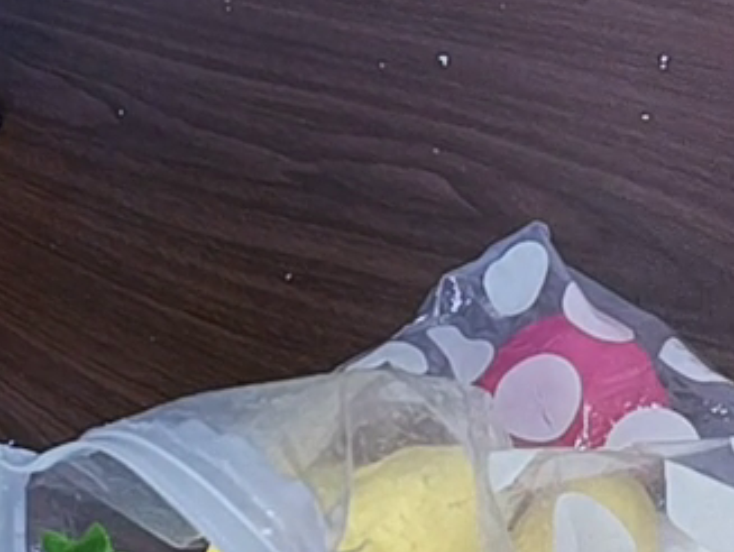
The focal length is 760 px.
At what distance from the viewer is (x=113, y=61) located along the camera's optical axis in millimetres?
424

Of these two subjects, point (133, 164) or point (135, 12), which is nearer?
point (133, 164)

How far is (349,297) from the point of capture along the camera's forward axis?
0.339m

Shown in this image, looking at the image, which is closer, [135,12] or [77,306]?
[77,306]

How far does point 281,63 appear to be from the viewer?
0.396 m

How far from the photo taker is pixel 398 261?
34.1 cm

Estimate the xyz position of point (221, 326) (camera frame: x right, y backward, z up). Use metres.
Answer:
(-0.067, -0.346, -0.024)

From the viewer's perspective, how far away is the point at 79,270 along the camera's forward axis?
0.373 m

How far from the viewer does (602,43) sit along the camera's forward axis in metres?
0.362

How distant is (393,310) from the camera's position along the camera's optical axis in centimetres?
33.3

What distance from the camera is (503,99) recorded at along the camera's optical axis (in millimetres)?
361

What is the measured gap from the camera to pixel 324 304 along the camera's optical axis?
34.1cm

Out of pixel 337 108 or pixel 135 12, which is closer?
pixel 337 108

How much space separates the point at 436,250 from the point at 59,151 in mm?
224

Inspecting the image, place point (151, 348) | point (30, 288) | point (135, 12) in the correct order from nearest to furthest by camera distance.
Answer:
point (151, 348) → point (30, 288) → point (135, 12)

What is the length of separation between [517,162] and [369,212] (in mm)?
73

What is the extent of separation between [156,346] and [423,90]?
0.181 metres

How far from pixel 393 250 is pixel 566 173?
8.7cm

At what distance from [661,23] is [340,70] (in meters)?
0.171

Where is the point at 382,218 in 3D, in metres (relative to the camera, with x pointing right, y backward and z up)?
(0.007, -0.350, 0.026)

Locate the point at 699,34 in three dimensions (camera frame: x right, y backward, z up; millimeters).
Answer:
(173, -353, 120)

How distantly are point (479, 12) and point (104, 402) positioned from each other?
0.900ft

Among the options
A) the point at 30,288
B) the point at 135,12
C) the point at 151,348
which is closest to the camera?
the point at 151,348
